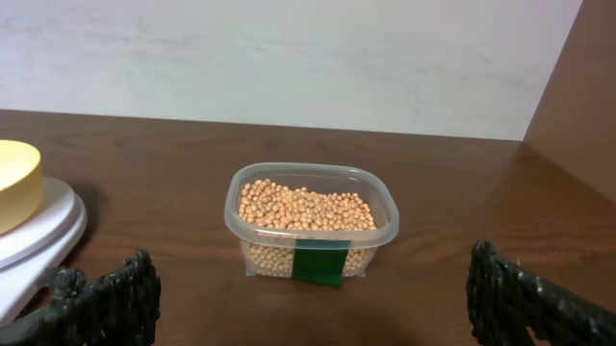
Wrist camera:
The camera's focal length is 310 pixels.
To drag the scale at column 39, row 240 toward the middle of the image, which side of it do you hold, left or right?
Right

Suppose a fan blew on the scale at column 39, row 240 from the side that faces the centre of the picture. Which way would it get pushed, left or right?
Left

